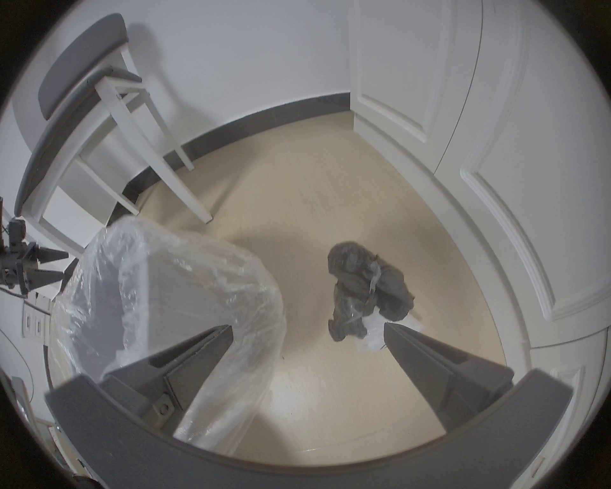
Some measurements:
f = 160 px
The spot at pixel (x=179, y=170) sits 610mm from the camera.
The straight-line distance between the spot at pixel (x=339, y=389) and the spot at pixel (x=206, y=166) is 809mm.
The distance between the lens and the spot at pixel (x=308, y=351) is 253mm.
